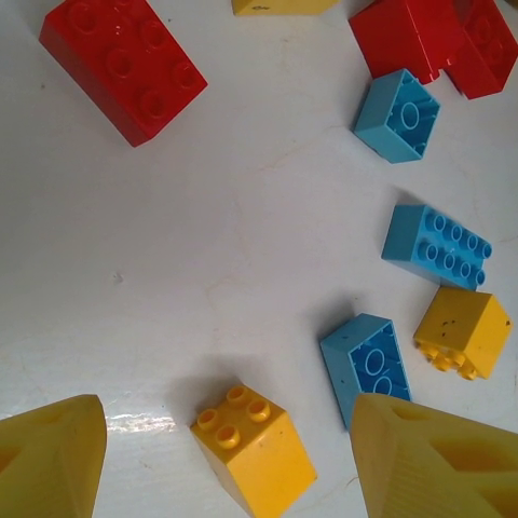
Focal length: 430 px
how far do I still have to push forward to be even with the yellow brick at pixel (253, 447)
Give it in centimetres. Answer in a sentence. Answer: The fingertips would draw level with the yellow brick at pixel (253, 447) after a forward move of 4.4 cm.
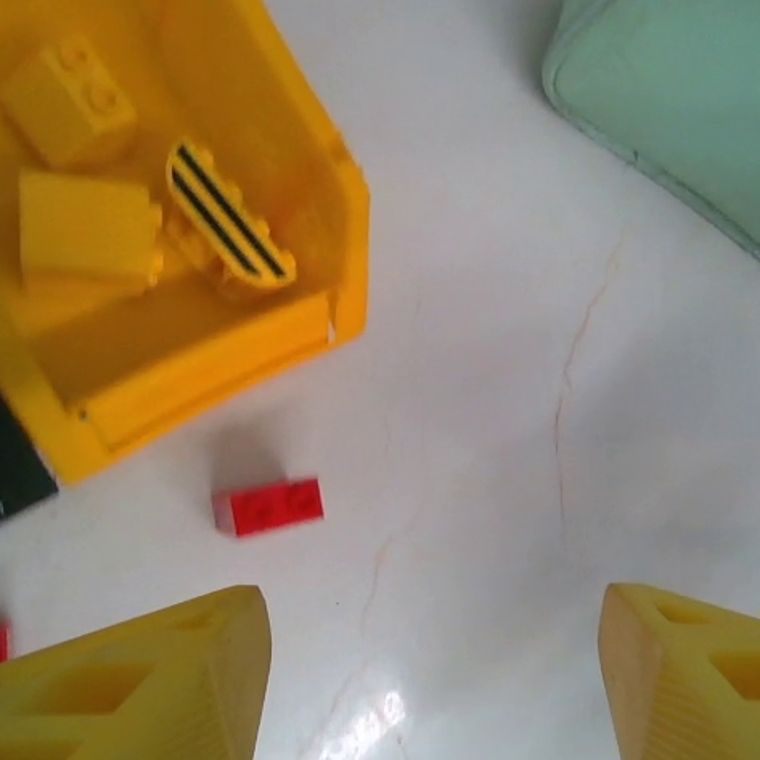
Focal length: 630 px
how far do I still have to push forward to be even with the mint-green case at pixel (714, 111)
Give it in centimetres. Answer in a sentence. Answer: The fingertips would draw level with the mint-green case at pixel (714, 111) after a forward move of 28.9 cm.
